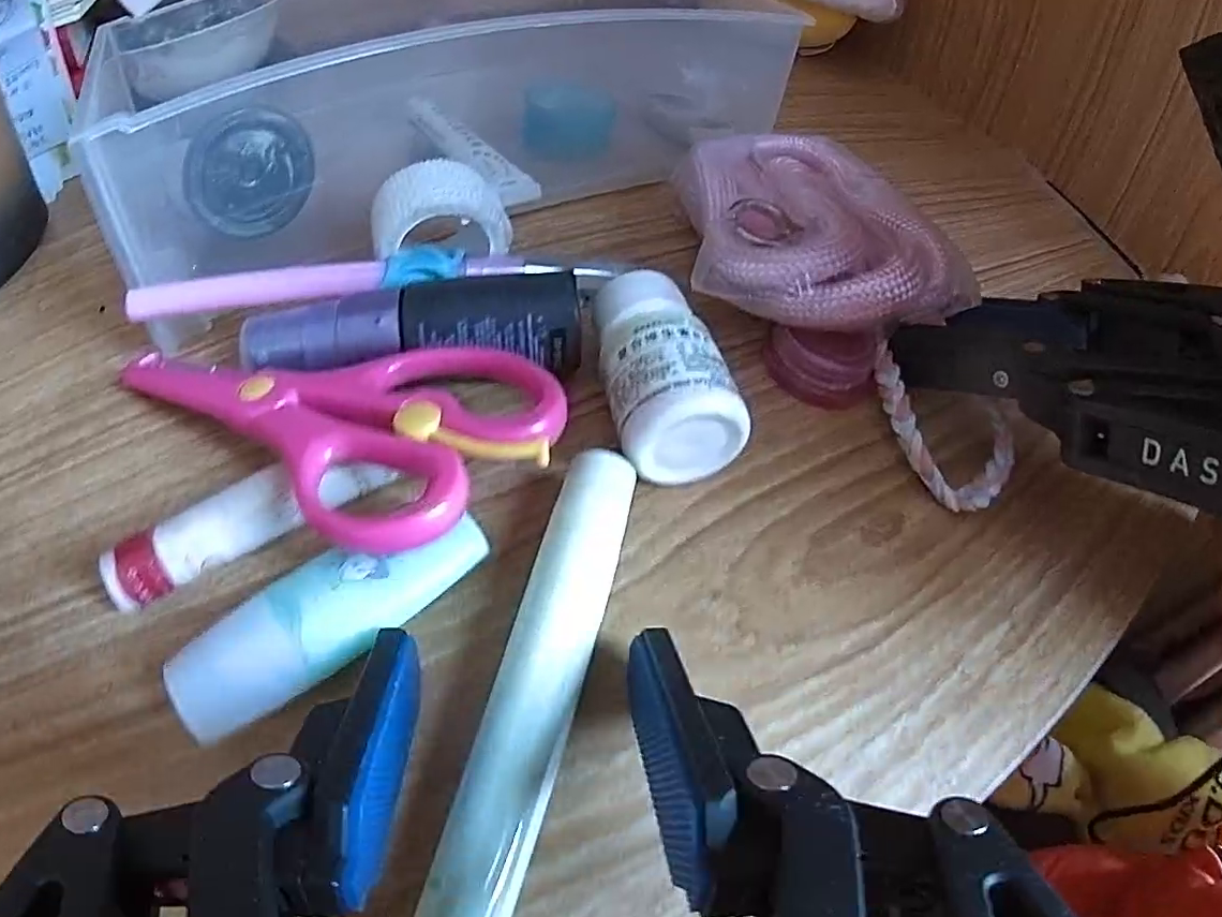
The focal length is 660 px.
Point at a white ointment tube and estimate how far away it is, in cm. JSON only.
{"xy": [487, 842], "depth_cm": 9.6}
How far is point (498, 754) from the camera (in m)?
0.105
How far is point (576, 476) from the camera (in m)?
0.140
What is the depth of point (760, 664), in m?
0.130
